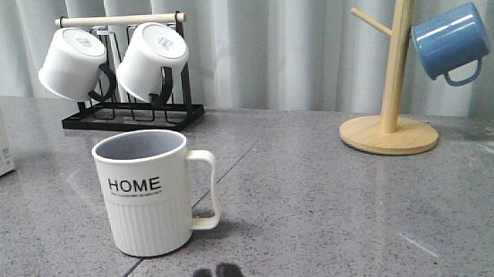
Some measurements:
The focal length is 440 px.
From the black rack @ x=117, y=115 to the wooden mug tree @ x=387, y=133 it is 458 mm.
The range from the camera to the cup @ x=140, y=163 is 354 mm.
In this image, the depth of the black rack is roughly 799 mm.
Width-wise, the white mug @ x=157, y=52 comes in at 78 mm.
